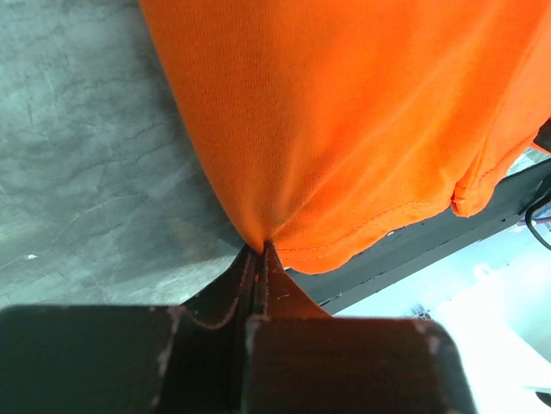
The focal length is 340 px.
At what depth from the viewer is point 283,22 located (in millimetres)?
75

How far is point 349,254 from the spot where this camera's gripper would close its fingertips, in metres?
0.06

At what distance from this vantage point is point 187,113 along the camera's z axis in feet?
0.27

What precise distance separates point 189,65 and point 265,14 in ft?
0.06

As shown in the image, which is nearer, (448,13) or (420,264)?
(448,13)

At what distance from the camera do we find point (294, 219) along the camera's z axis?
0.449 feet

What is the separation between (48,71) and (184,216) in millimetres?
59

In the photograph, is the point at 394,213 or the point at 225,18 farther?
the point at 394,213

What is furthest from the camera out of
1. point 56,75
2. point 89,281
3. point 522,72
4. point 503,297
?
point 503,297

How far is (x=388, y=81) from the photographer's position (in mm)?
106

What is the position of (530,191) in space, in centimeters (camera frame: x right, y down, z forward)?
(24.2, -1.6, 31.4)

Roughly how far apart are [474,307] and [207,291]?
95.6cm

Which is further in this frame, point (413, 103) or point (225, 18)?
point (413, 103)

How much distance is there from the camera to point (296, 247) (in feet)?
0.51

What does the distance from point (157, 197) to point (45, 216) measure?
2.9cm

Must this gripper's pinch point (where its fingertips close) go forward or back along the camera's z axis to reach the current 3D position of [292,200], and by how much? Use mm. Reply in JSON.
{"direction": "back", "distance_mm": 26}

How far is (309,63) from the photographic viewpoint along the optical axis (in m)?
0.09

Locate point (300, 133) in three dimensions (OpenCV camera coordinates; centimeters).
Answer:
(0.8, -2.3, 10.2)

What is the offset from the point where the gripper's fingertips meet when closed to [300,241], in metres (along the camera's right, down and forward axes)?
(0.017, -0.003, 0.002)

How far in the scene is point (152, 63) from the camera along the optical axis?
0.07 meters

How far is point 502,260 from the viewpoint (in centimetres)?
67.0

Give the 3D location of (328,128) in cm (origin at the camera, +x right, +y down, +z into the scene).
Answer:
(1.7, -2.6, 10.9)

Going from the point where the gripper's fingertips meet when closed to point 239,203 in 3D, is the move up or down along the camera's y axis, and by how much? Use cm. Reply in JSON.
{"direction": "up", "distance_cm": 2.0}

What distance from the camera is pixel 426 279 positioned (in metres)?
0.42

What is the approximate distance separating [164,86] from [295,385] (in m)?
0.07

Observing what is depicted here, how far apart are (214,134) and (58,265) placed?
0.07 metres

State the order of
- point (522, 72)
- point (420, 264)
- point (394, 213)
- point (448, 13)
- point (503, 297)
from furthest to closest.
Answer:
1. point (503, 297)
2. point (420, 264)
3. point (394, 213)
4. point (522, 72)
5. point (448, 13)
